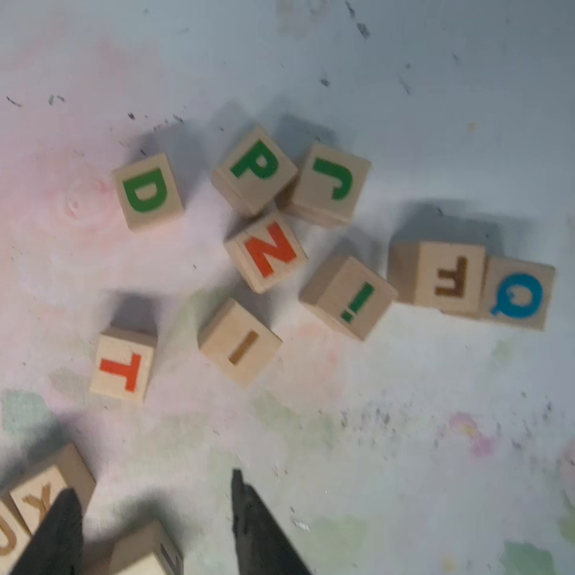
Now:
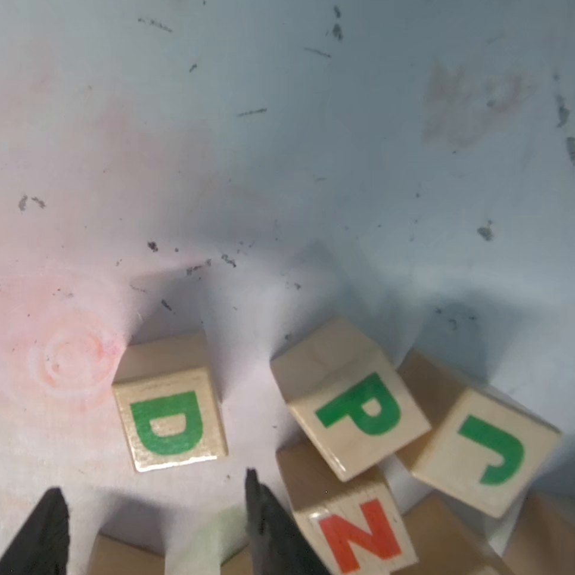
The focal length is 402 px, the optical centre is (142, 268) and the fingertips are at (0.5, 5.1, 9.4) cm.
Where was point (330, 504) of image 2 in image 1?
[248, 230]
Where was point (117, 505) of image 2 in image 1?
[121, 300]
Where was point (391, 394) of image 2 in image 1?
[270, 151]
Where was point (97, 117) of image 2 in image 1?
[93, 45]
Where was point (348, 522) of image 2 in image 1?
[261, 241]
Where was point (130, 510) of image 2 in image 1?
[130, 302]
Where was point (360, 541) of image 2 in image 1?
[270, 252]
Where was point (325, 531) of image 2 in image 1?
[249, 250]
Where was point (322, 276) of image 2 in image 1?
[236, 120]
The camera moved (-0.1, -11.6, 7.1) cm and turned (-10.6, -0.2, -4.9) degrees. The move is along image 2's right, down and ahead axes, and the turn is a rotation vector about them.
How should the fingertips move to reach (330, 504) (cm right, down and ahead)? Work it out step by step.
Match in image 1: (248, 230)
Lens distortion: small
Corrected for the turn = (248, 230) rotated by (10.6, 0.2, 4.9) degrees = (259, 163)
Parallax in y = 163 - 504 = -341 px
Pixels from centre = 163 - 268 = -105 px
Depth = (focal length * move down - pixels from centre * move ahead) / parallax = (402 * (-11.6) - (-105) * 7.1) / (-341) = (-4663.2 - (-745.5)) / (-341) = -3917.7 / (-341) = 11.5 cm
Right of the camera ~ 5.4 cm
Down from the camera ~ 6.3 cm
From the fingertips = (right, down, depth) - fingertips = (5.4, 6.3, 11.5) - (0.5, 5.1, 9.4) = (4.9, 1.2, 2.1) cm
Would closing now pinch that exact spot? no
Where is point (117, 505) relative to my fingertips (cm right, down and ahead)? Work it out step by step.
Match in image 1: (121, 300)
Lens distortion: small
Corrected for the turn = (121, 300) rotated by (10.6, 0.2, 4.9) degrees = (123, 224)
Parallax in y = 224 - 505 = -281 px
Pixels from centre = 224 - 268 = -44 px
Depth = (focal length * move down - pixels from centre * move ahead) / parallax = (402 * (-11.6) - (-44) * 7.1) / (-281) = (-4663.2 - (-312.4)) / (-281) = -4350.8 / (-281) = 15.5 cm
Right of the camera ~ -1.0 cm
Down from the camera ~ 8.5 cm
From the fingertips = (right, down, depth) - fingertips = (-1.0, 8.5, 15.5) - (0.5, 5.1, 9.4) = (-1.5, 3.4, 6.1) cm
Would closing now pinch that exact spot? no
